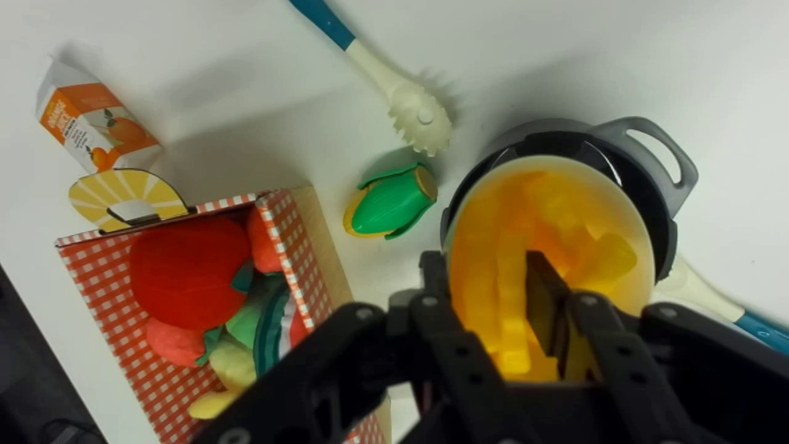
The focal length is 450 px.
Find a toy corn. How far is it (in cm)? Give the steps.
Pixel: (394, 206)
Endpoints: (343, 222), (437, 189)
Apparent size = √((437 - 343)² + (222 - 189)²) = 100 px
Actual size ≈ 7.4 cm
Distance from the camera = focal length × actual size / apparent size = 450 × 7.4 / 100 = 33.3 cm
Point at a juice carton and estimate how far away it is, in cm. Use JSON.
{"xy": [102, 126], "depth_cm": 35.6}
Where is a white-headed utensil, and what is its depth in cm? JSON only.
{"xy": [422, 117], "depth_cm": 31.2}
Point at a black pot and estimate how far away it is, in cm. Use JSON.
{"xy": [548, 143], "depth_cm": 23.0}
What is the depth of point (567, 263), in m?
0.17
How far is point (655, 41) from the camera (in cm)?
26.8
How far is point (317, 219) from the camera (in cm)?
35.6
